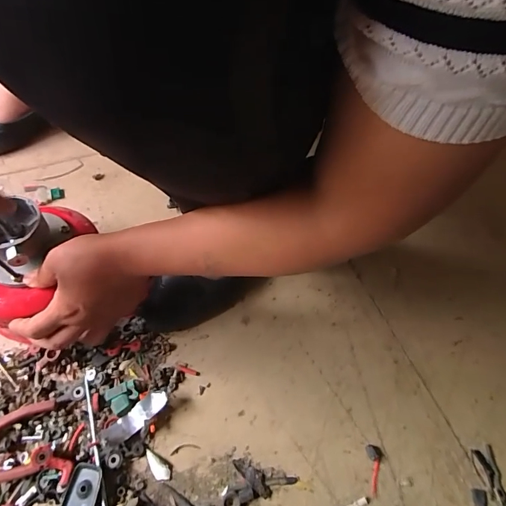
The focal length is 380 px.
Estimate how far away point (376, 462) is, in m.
0.366
